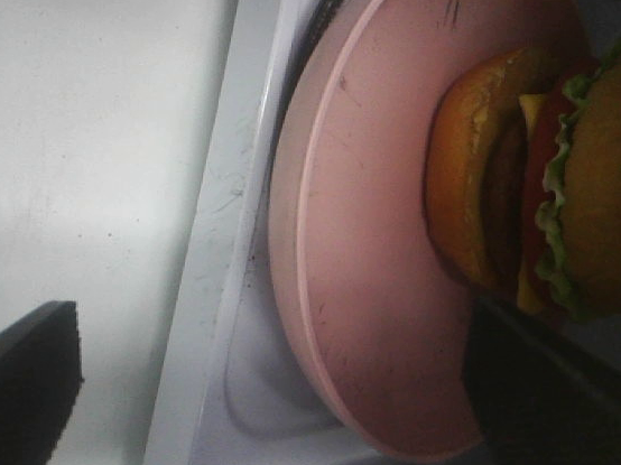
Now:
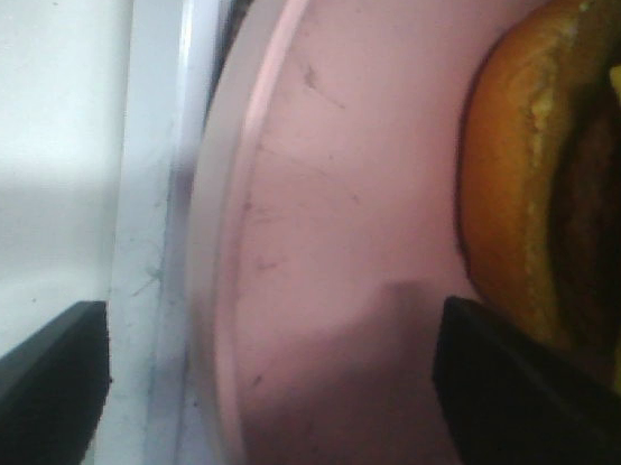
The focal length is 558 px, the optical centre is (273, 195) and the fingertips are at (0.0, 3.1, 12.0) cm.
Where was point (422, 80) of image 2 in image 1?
[406, 93]
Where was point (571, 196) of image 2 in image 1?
[494, 173]
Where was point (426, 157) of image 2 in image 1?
[405, 144]
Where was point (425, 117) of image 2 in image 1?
[406, 118]
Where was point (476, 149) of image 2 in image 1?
[439, 143]
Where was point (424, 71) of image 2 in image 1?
[408, 88]
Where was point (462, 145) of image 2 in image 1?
[429, 143]
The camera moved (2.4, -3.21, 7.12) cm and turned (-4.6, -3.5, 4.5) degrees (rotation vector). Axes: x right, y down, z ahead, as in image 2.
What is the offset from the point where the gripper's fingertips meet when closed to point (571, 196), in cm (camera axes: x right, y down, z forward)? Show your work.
Match in image 1: (494, 173)
Lens distortion: small
Corrected for the turn = (494, 173) rotated by (4.6, 3.5, -4.5) degrees = (532, 107)
Parallax in y = 107 - 196 = -89 px
Pixels from centre = 107 - 195 = -88 px
Depth = (focal length · move down - pixels from centre · move ahead) / parallax = (558 · (-3.21) - (-88) · 7.12) / (-89) = (-1791.18 - (-626.56)) / (-89) = -1164.62 / (-89) = 13.1 cm
Right of the camera = (x - centre x) · depth / focal length = (571 - 273) · 13.1 / 558 = 7.0 cm
Down from the camera = (y - centre y) · depth / focal length = (196 - 195) · 13.1 / 558 = 0.0 cm
From the fingertips = (right, down, depth) - fingertips = (7.0, 0.0, 13.1) - (0.0, 3.1, 12.0) = (7.0, -3.1, 1.1) cm
Between the fingers? no
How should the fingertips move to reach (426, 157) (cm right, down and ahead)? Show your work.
Match in image 1: (405, 144)
Lens distortion: small
Corrected for the turn = (405, 144) rotated by (4.6, 3.5, -4.5) degrees = (437, 85)
Parallax in y = 85 - 157 = -72 px
Pixels from centre = 85 - 195 = -110 px
Depth = (focal length · move down - pixels from centre · move ahead) / parallax = (558 · (-3.21) - (-110) · 7.12) / (-72) = (-1791.18 - (-783.2)) / (-72) = -1007.98 / (-72) = 14.0 cm
Right of the camera = (x - centre x) · depth / focal length = (426 - 273) · 14.0 / 558 = 3.8 cm
Down from the camera = (y - centre y) · depth / focal length = (157 - 195) · 14.0 / 558 = -1.0 cm
From the fingertips = (right, down, depth) - fingertips = (3.8, -1.0, 14.0) - (0.0, 3.1, 12.0) = (3.8, -4.1, 2.0) cm
Between the fingers? no
